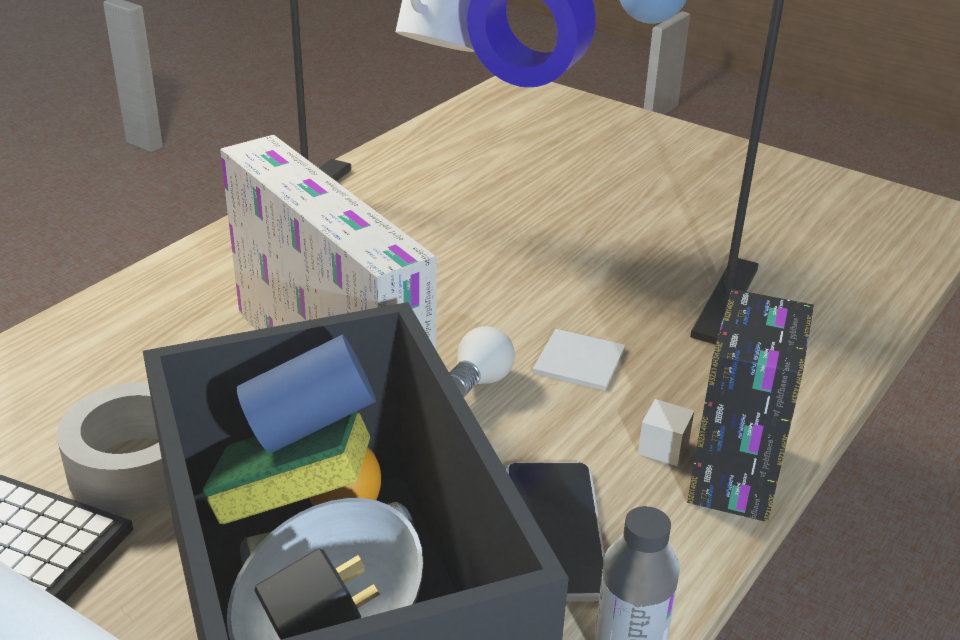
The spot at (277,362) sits 84.4 centimeters from the camera.
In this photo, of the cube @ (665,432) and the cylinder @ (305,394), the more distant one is the cube.
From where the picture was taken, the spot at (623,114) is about 158.7 centimeters away.
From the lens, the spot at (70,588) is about 83.5 centimeters away.
